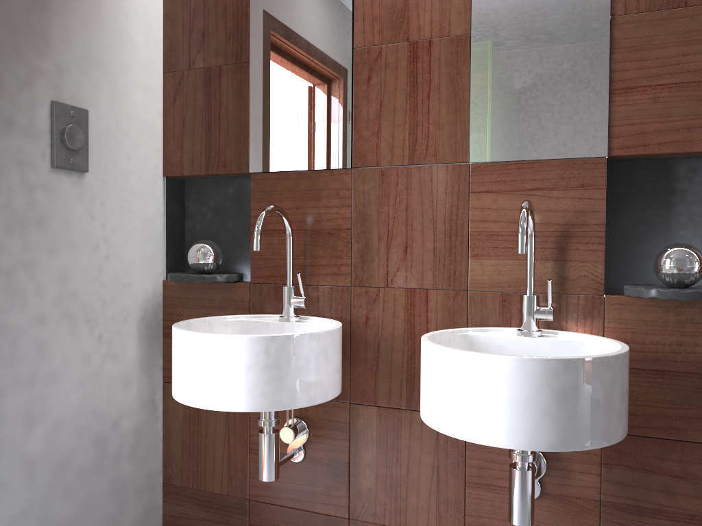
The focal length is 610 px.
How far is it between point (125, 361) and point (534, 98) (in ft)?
4.29

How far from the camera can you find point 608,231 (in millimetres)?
1503

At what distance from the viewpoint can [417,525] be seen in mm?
1583

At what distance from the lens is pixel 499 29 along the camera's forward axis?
1474 millimetres

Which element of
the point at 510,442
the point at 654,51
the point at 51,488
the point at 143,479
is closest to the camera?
the point at 510,442

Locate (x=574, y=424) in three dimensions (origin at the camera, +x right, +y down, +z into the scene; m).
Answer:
(0.39, 0.29, 1.07)

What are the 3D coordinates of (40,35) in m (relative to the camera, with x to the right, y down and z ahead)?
(-0.74, -0.54, 1.46)

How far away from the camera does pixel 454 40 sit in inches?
59.8

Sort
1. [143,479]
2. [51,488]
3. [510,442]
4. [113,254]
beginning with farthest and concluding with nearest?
[143,479] > [113,254] > [51,488] > [510,442]

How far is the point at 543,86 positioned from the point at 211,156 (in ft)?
3.11

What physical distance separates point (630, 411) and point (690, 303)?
0.91 ft

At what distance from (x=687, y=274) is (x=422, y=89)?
76cm

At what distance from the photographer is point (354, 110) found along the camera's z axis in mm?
1627

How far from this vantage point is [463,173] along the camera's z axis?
4.99ft

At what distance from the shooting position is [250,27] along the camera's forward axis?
5.70ft

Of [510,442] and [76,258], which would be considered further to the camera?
[76,258]

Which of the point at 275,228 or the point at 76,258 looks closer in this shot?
the point at 76,258

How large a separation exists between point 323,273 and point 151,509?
0.92 metres

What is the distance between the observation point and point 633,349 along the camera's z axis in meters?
1.38

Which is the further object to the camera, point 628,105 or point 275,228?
point 275,228

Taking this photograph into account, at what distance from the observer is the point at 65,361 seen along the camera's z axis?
5.06 feet

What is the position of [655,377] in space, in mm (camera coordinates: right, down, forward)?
(683, 258, 1365)

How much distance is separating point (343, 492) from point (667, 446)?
817 millimetres
